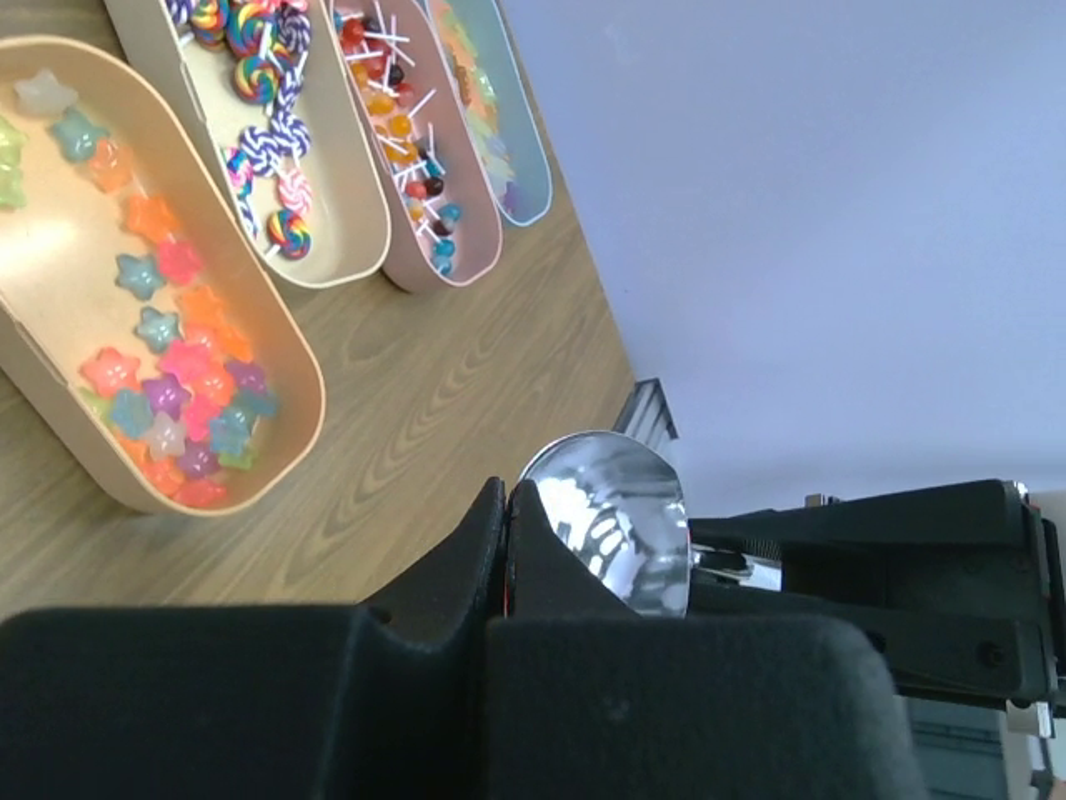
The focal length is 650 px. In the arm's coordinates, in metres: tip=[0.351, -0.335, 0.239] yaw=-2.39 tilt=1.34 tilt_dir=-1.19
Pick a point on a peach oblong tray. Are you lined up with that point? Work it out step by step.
Peach oblong tray: pixel (478, 232)
Going straight down, the gripper lands at: (73, 528)
Error right in the picture ≈ 0.219 m
Error up in the picture ≈ 0.230 m
Picture right, in the arm's axes = (cos(yaw), sin(yaw)) = (cos(-2.39), sin(-2.39)) = (-0.731, -0.683)
Picture up, in the arm's axes = (-sin(yaw), cos(yaw)) = (0.683, -0.731)
Move = error right · picture right + error up · picture up = 0.219 · (-0.731, -0.683) + 0.230 · (0.683, -0.731) = (-0.003, -0.318) m
Goal = tip + move = (0.351, -0.335) + (-0.003, -0.318) = (0.348, -0.653) m
Length of the move = √((-0.003)² + (-0.318)²) = 0.318 m
Lined up (within 0.02 m)? 0.318 ≥ 0.02, so no
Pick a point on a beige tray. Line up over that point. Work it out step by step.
Beige tray: pixel (64, 309)
Going straight down, the gripper lands at: (73, 528)
Error right in the picture ≈ -0.022 m
Error up in the picture ≈ 0.086 m
Picture right, in the arm's axes = (cos(yaw), sin(yaw)) = (cos(-2.39), sin(-2.39)) = (-0.731, -0.683)
Picture up, in the arm's axes = (-sin(yaw), cos(yaw)) = (0.683, -0.731)
Move = error right · picture right + error up · picture up = -0.022 · (-0.731, -0.683) + 0.086 · (0.683, -0.731) = (0.075, -0.048) m
Goal = tip + move = (0.351, -0.335) + (0.075, -0.048) = (0.426, -0.383) m
Length of the move = √(0.075² + (-0.048)²) = 0.089 m
Lined up before the move (within 0.02 m)? 0.089 ≥ 0.02, so no
